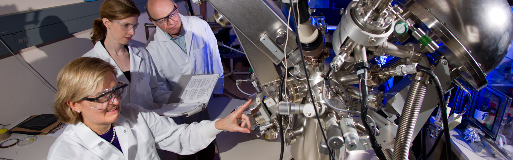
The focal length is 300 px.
Quick one: depth of the black-framed eyeglasses located at (x=109, y=94)?

3.3 ft.

What is the distance between the white lab coat located at (x=138, y=76) and the black-framed eyeglasses located at (x=109, y=94), measured point to point?

1.8 ft.

In the real world, how long is the black-framed eyeglasses located at (x=109, y=94)?

0.5 ft.

Of the two, the printed document page located at (x=176, y=109) and the white lab coat located at (x=138, y=76), which one is farther back?

The white lab coat.

